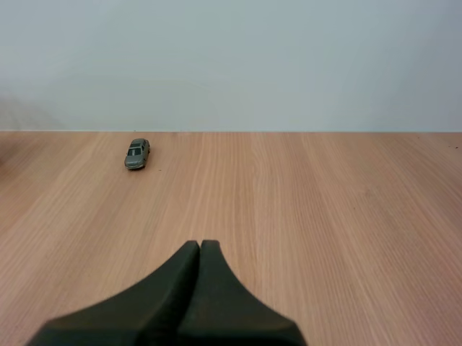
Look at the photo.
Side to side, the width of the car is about 2.9 cm.
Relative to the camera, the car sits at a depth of 39.7 cm.
